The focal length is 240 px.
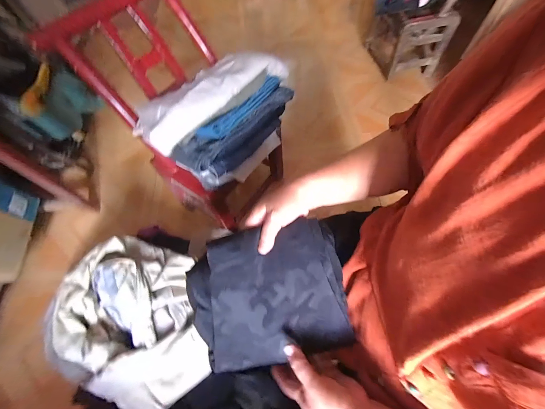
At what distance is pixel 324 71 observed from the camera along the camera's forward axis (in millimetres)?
1397

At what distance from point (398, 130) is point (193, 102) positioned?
41.6 centimetres

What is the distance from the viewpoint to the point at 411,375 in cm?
27.0

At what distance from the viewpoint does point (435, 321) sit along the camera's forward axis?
21.7 centimetres

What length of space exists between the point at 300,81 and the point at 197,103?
0.97m

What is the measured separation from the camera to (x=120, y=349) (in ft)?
2.04

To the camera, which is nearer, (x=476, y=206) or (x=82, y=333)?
(x=476, y=206)

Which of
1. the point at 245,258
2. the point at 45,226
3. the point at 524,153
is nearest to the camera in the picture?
the point at 524,153

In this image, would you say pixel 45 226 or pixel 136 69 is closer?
pixel 136 69

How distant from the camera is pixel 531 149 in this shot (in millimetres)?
156

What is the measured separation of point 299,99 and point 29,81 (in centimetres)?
112.6

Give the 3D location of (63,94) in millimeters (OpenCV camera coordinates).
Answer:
(-898, -474, 1026)

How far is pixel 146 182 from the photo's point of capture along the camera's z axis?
3.604 feet

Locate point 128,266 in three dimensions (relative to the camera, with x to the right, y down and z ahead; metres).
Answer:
(-0.389, 0.166, 0.643)

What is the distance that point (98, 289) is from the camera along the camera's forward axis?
654 millimetres

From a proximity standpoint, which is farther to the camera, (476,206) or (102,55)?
(102,55)

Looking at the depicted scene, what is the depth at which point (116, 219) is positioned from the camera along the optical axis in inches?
42.22

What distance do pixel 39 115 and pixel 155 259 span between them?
86.6 centimetres

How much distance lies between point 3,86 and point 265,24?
145.9cm

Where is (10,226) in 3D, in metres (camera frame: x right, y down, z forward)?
(-0.879, 0.073, 0.802)

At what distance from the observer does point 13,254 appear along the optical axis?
778 millimetres

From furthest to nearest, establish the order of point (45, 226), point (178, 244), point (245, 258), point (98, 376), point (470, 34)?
1. point (470, 34)
2. point (45, 226)
3. point (178, 244)
4. point (98, 376)
5. point (245, 258)

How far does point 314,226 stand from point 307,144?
0.82 m
